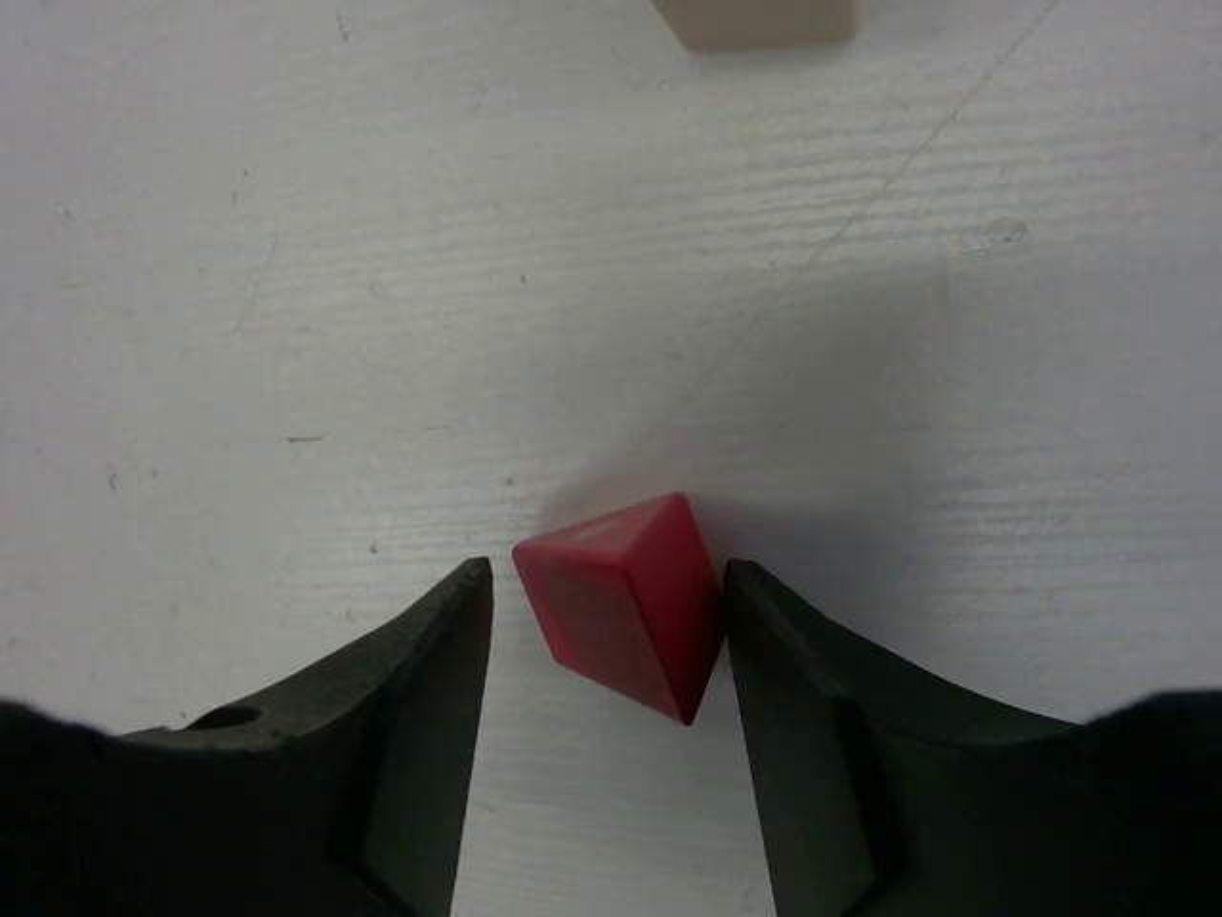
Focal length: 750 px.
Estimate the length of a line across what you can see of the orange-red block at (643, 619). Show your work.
True size ~ 3.5 cm
Edge pixels: (550, 650), (717, 595)
Size in the image = sqrt((717 - 550)**2 + (650 - 595)**2) = 176 px
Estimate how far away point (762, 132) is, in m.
0.131
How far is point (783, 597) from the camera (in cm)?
11.9
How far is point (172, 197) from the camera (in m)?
0.169
